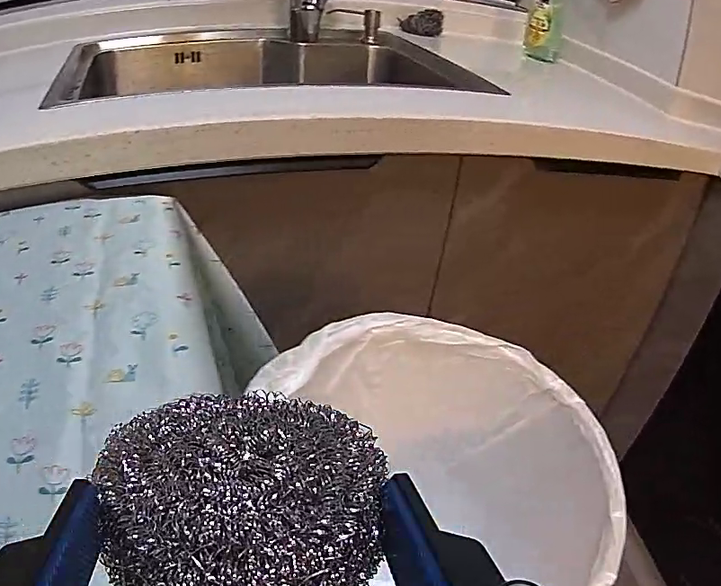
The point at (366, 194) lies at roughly 59.9 cm from the camera.
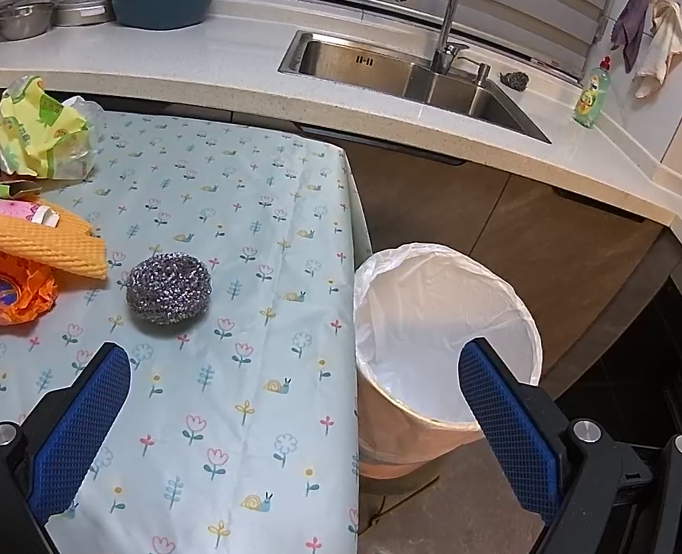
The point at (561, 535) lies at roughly 5.1 cm from the camera.
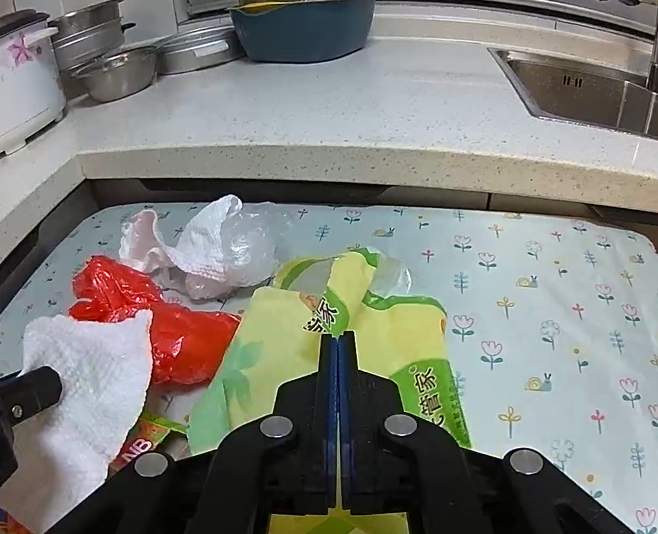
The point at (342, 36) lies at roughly 60.6 cm from the camera.
